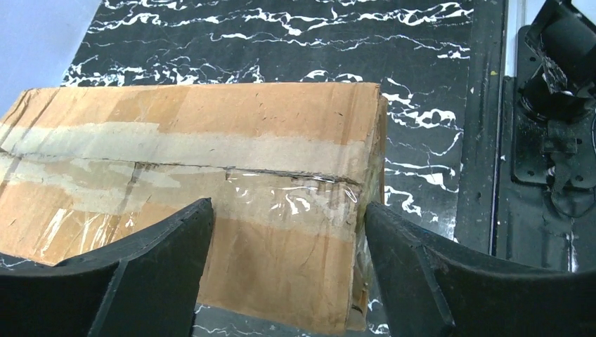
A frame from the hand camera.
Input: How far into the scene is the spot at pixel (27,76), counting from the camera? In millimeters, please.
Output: 540 millimeters
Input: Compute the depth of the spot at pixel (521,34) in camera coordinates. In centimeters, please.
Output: 36.8 centimeters
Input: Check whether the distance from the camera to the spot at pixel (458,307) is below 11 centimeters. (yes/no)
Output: yes
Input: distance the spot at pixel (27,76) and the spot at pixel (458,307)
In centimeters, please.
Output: 72.7 centimeters
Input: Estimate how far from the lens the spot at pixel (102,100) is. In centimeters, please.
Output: 22.5 centimeters
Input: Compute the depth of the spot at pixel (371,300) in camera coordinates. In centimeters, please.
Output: 32.0 centimeters
